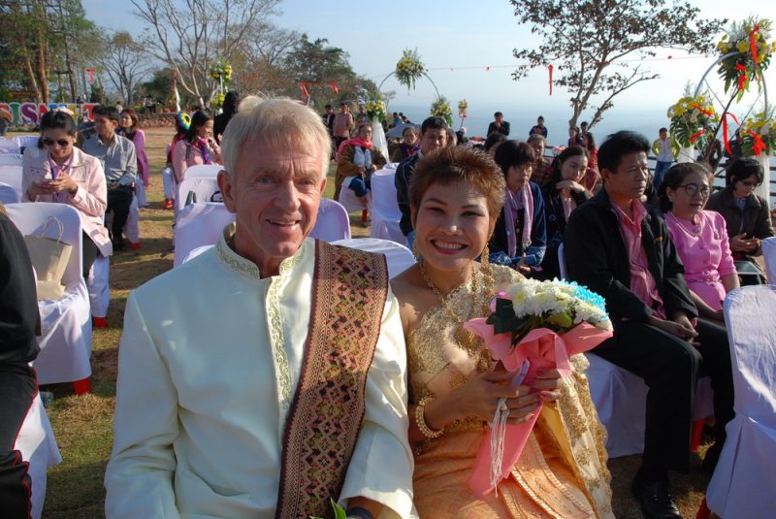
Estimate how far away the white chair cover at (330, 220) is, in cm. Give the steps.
Opposite edges: (329, 198), (329, 242)
Physical size ≈ 32.0 cm
Size in the image = 242 - 198 = 44 px
Focal length ≈ 580 px
Distance from the camera = focal length × physical size / size in the image = 580 × 32.0 / 44 = 421.8 cm
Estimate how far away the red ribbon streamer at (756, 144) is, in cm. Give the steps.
Opposite edges: (750, 130), (758, 155)
Physical size ≈ 28.5 cm
Size in the image = √((758 - 750)² + (155 - 130)²) = 26 px
Distance from the camera = focal length × physical size / size in the image = 580 × 28.5 / 26 = 635.8 cm
